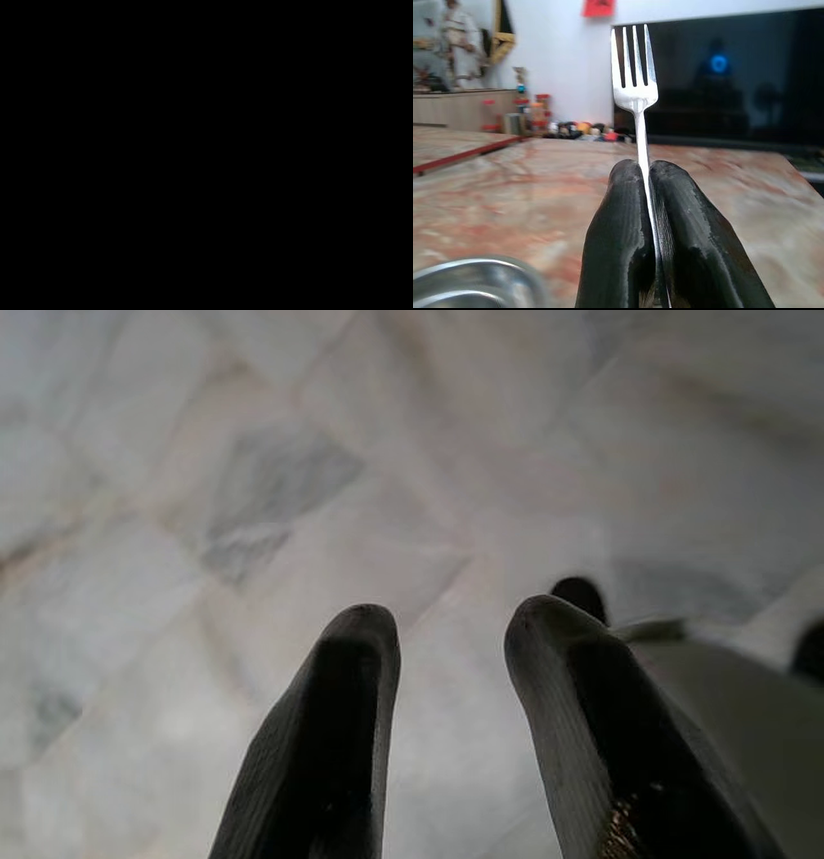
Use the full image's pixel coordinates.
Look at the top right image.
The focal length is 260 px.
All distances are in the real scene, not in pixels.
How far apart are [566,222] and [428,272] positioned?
201mm

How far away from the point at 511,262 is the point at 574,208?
214 millimetres

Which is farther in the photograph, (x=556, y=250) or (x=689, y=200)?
(x=556, y=250)

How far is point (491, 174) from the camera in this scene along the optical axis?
653mm

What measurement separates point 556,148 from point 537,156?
0.354 feet

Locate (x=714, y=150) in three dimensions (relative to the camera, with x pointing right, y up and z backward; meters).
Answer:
(0.321, -0.006, -0.868)

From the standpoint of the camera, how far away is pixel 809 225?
404 mm

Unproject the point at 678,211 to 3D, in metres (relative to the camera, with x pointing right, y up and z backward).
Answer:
(0.015, -0.016, -0.066)

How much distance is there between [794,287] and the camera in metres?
0.282

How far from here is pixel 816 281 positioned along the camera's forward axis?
290mm

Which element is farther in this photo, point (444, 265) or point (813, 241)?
point (813, 241)

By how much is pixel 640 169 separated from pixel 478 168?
75.1 cm

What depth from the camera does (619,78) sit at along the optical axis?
0.131 meters

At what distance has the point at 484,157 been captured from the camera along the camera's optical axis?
827 millimetres

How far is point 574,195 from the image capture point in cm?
52.1

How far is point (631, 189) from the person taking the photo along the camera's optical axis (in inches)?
2.90

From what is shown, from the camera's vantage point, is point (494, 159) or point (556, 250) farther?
point (494, 159)

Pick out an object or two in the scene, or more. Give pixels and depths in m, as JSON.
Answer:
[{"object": "fork", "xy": [635, 97], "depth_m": 0.125}]
